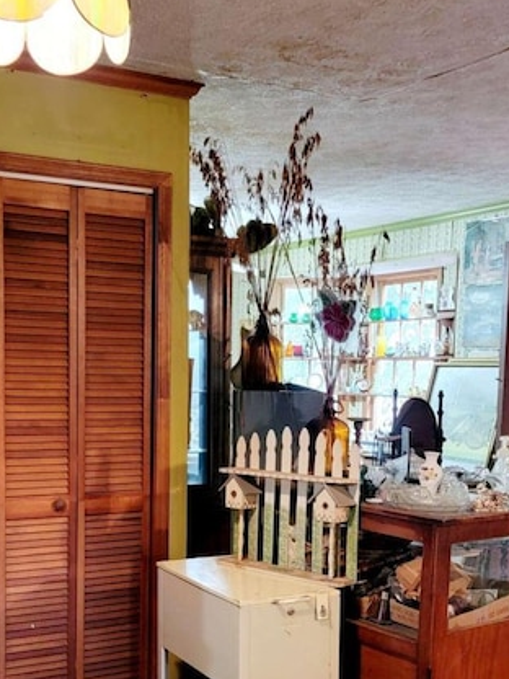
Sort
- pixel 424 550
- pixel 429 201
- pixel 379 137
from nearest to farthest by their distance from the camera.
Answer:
pixel 424 550 < pixel 379 137 < pixel 429 201

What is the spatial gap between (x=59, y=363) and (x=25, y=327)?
7.0 inches

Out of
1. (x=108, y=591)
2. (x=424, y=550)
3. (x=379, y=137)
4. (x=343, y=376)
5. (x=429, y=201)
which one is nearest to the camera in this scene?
(x=424, y=550)

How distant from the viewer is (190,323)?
3852 mm

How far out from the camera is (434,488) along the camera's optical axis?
260cm

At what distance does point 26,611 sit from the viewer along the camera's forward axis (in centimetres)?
314

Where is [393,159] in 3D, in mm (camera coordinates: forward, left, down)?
(4961, -751, -953)

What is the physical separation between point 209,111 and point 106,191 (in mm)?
929

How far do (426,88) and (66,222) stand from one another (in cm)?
154

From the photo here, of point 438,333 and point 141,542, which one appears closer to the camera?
point 141,542

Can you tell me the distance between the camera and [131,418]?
3.40 metres

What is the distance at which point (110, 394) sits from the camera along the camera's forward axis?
336 cm

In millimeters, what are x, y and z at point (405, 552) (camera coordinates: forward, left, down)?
(2650, -462, 652)

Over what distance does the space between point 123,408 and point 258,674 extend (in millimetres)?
1297

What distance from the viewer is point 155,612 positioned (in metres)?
3.16

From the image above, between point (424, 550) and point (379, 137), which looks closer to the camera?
point (424, 550)

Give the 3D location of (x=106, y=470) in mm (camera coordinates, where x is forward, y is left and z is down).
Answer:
(3335, 565, 504)

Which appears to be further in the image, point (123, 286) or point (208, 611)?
point (123, 286)

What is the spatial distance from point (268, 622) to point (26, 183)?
1.78 metres

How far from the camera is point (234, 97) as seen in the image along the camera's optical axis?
386cm

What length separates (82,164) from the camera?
332 cm

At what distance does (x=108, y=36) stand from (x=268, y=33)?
1.47 meters

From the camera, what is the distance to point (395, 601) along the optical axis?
8.51ft
